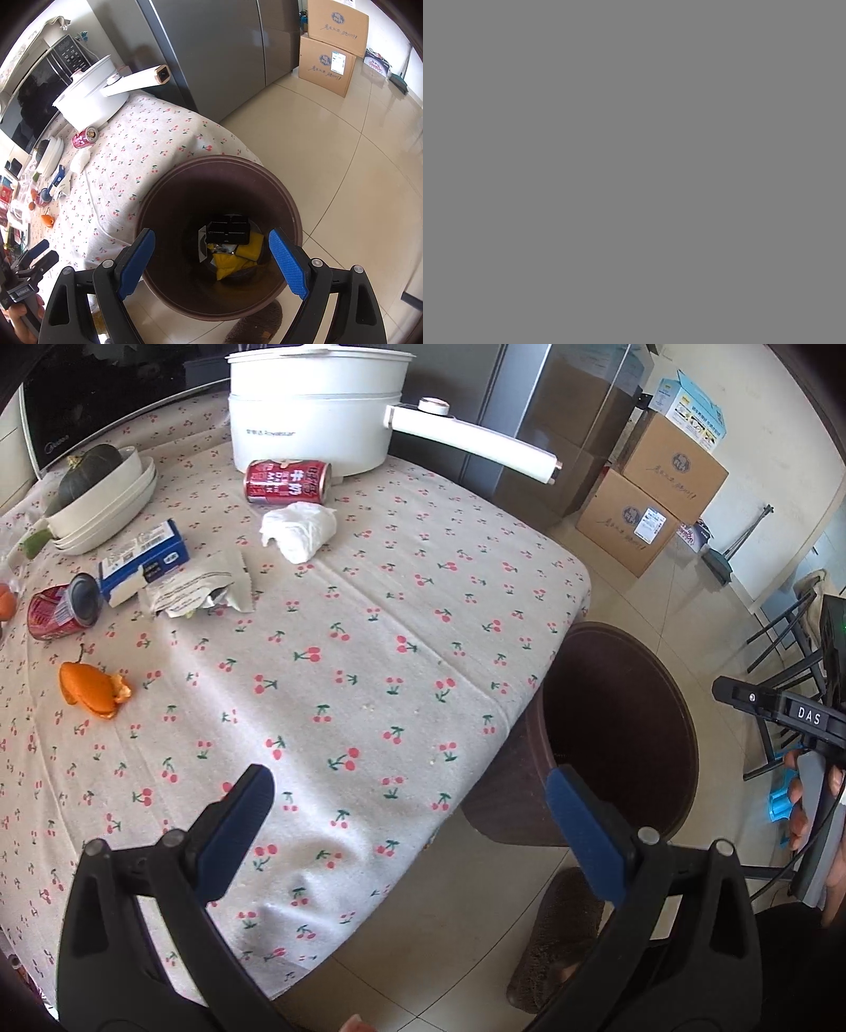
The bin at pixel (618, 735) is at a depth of 40 centimeters.
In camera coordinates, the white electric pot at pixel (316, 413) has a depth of 24 centimeters.
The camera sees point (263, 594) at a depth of 23 centimeters.
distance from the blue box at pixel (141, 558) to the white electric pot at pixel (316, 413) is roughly 22 centimeters
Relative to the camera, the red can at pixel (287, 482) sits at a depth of 27 centimeters.
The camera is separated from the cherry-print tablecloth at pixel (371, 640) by 22 centimeters.
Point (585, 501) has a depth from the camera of 105 centimeters.
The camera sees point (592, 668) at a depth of 38 centimeters.
